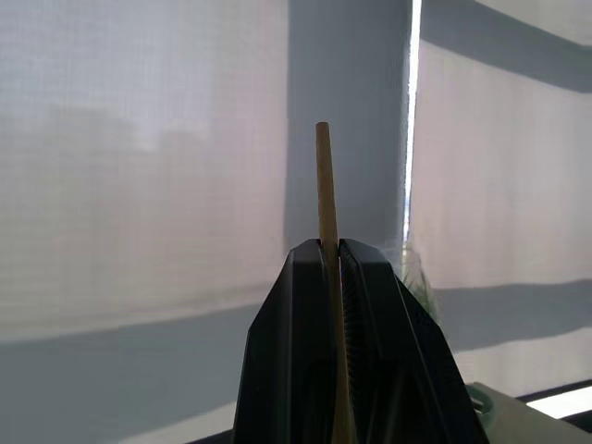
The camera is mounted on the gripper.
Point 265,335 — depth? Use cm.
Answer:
6.5 centimeters
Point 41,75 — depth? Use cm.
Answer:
34.6 centimeters
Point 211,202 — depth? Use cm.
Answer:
42.9 centimeters
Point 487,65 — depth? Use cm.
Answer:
57.0 centimeters
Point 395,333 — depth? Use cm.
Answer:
6.4 centimeters
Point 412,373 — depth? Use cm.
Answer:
5.9 centimeters
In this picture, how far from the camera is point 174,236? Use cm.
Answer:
41.2 centimeters
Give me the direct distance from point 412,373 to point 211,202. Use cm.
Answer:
39.1 centimeters
